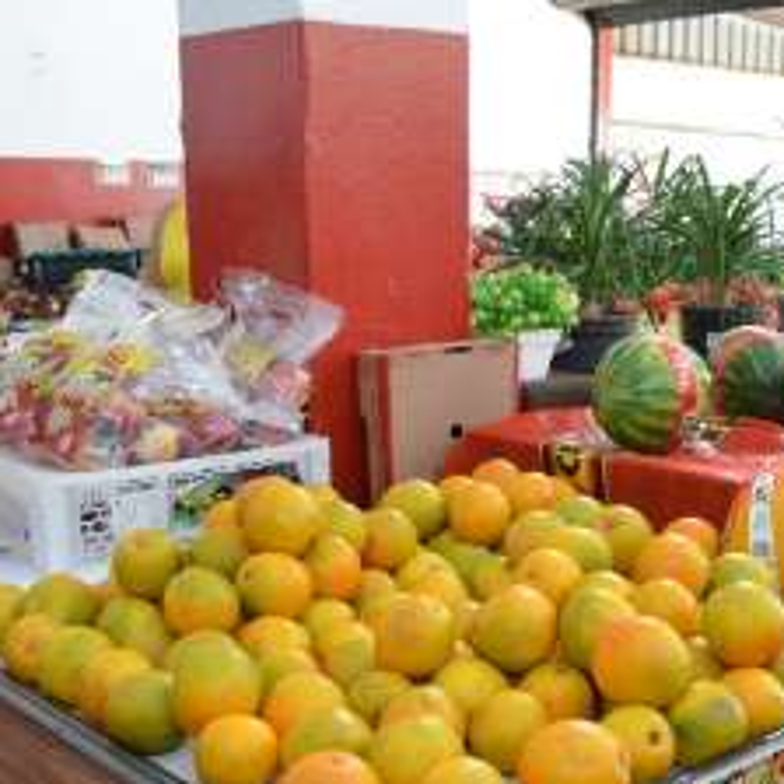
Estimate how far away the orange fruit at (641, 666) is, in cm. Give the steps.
Endpoints: (590, 662), (694, 662)
Real size ≈ 9.3 cm
Size in pixels = 694 - 590 = 104 px
Focal length ≈ 1330 px
Depth = focal length · real size / size in pixels = 1330 · 9.3 / 104 = 118.9 cm
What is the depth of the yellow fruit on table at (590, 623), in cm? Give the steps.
Endpoints: (621, 590), (564, 657)
Real size ≈ 8.4 cm
Size in pixels = √((621 - 564)² + (657 - 590)²) = 88 px
Depth = focal length · real size / size in pixels = 1330 · 8.4 / 88 = 127.0 cm
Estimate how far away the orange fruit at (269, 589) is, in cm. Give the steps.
Endpoints: (235, 584), (313, 584)
Real size ≈ 8.1 cm
Size in pixels = 313 - 235 = 78 px
Depth = focal length · real size / size in pixels = 1330 · 8.1 / 78 = 138.1 cm
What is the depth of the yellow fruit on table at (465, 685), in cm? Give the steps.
Endpoints: (458, 710), (500, 671)
Real size ≈ 5.3 cm
Size in pixels = √((500 - 458)² + (710 - 671)²) = 57 px
Depth = focal length · real size / size in pixels = 1330 · 5.3 / 57 = 123.7 cm
